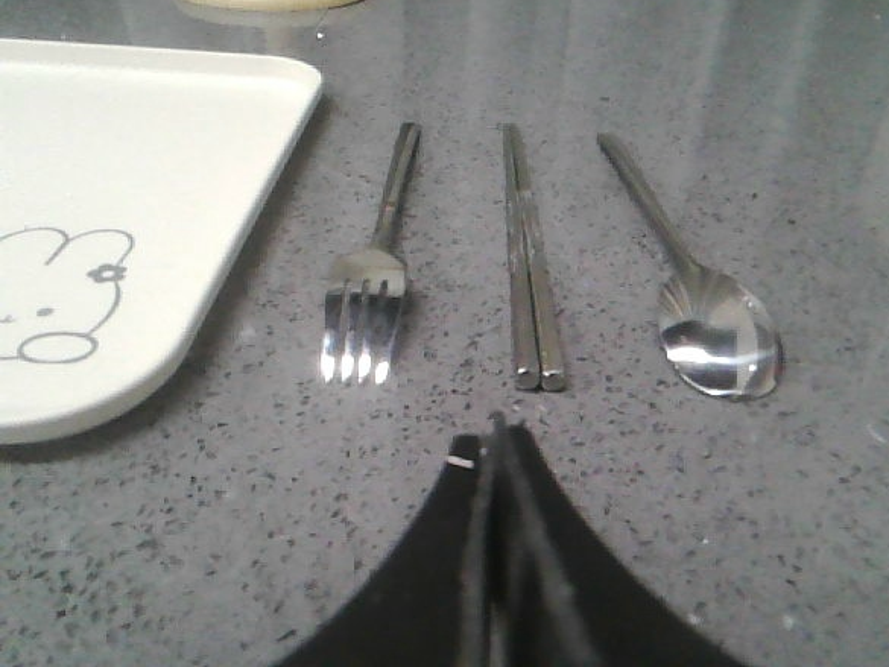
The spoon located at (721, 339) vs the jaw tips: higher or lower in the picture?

higher

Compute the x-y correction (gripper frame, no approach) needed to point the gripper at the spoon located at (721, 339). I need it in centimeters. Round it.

7 centimeters right, 3 centimeters down

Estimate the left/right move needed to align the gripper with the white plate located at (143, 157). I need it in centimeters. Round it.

15 centimeters left

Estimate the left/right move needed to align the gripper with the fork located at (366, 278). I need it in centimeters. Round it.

4 centimeters left

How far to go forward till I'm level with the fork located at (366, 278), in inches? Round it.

5 inches

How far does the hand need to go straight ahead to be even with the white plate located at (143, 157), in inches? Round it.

8 inches

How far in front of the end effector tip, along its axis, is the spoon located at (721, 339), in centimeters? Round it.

11 centimeters

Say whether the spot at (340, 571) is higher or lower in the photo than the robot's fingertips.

lower

